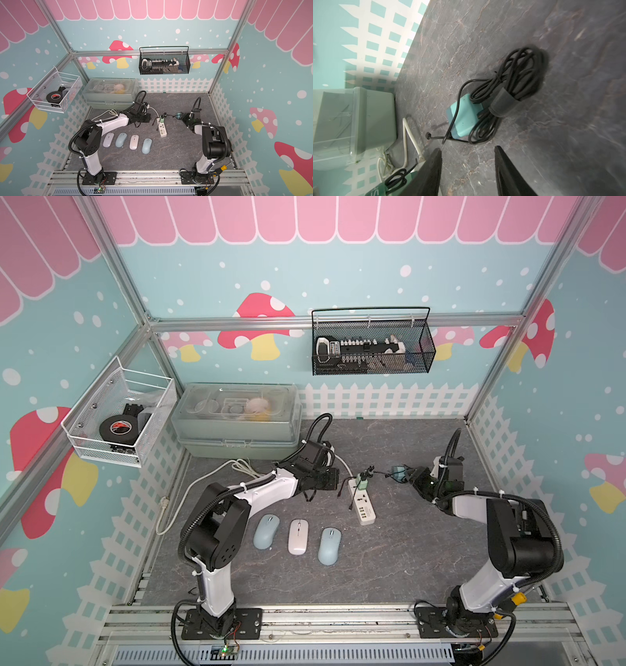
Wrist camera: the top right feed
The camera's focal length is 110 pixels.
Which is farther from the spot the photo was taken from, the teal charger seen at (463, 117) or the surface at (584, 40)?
the teal charger seen at (463, 117)

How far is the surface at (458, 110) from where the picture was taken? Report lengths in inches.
around 5.4in

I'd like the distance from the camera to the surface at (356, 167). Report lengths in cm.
around 62.6cm

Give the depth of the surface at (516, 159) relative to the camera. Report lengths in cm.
around 11.3cm

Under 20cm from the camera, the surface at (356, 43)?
no

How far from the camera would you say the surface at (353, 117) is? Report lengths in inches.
around 13.6in

